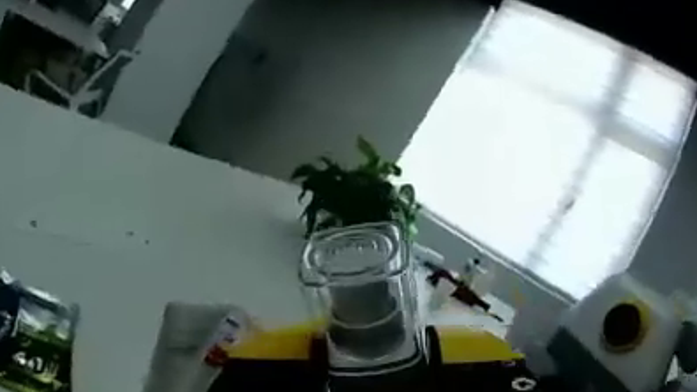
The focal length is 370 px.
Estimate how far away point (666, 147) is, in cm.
200.0
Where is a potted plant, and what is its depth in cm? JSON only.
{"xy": [357, 195], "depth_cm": 107.6}
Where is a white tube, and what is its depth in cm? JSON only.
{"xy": [230, 331], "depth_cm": 28.8}
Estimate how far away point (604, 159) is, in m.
2.186
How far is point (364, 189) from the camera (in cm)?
108.1
